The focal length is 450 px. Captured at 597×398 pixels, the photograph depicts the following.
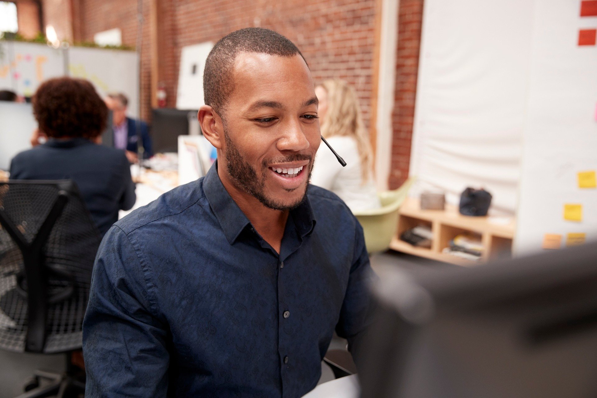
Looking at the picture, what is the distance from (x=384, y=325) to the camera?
245mm

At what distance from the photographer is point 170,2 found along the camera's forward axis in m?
6.88

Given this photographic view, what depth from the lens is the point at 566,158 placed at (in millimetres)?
2186

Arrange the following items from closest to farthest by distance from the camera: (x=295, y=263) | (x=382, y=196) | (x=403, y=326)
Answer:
(x=403, y=326)
(x=295, y=263)
(x=382, y=196)

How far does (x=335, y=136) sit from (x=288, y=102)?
6.14 ft

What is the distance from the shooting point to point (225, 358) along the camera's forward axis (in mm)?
883

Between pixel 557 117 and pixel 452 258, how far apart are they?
137cm

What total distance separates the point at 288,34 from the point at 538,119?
11.1 feet

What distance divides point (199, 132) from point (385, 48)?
74.2 inches

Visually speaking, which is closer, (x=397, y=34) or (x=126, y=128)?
(x=397, y=34)

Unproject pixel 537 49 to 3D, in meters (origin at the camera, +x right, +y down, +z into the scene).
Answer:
(1.16, -0.73, 2.20)

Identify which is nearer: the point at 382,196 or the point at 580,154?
the point at 580,154

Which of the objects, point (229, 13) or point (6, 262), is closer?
point (6, 262)

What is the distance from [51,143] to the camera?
2.02 metres

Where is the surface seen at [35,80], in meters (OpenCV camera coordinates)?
(-3.48, -1.56, 6.00)

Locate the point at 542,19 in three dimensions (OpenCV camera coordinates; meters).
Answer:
(1.18, -0.87, 2.18)

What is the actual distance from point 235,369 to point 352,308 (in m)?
0.34

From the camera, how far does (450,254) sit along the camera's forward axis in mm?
3318

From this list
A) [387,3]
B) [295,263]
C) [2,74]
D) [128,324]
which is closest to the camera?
[128,324]

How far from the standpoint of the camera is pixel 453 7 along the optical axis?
3.56 m

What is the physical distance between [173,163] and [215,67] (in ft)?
9.45

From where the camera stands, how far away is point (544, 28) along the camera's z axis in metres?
2.18

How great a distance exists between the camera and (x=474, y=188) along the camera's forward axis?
140 inches
